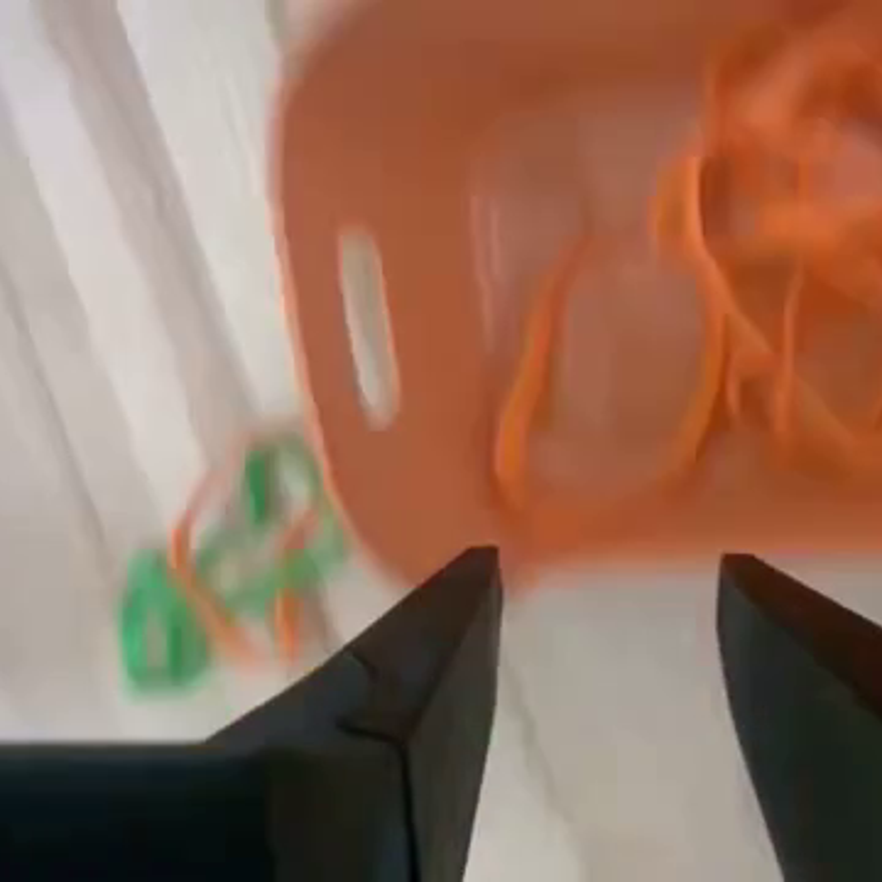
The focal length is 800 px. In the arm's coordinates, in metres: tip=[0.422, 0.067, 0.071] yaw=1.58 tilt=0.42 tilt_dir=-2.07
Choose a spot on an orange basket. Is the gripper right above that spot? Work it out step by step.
Orange basket: pixel (486, 118)
Where the gripper would land: (702, 485)
Gap right in the picture ≈ -0.045 m
Gap up in the picture ≈ 0.075 m
Picture right, in the arm's axes = (cos(yaw), sin(yaw)) = (cos(1.58), sin(1.58)) = (-0.009, 1.000)
Picture up, in the arm's axes = (-sin(yaw), cos(yaw)) = (-1.000, -0.009)
Move = gap right × picture right + gap up × picture up = -0.045 × (-0.009, 1.000) + 0.075 × (-1.000, -0.009) = (-0.075, -0.046) m
Target = tip + move = (0.422, 0.067) + (-0.075, -0.046) = (0.347, 0.021) m
Distance to move = √((-0.075)² + (-0.046)²) = 0.088 m
Lined up (within 0.02 m)? 0.088 ≥ 0.02, so no
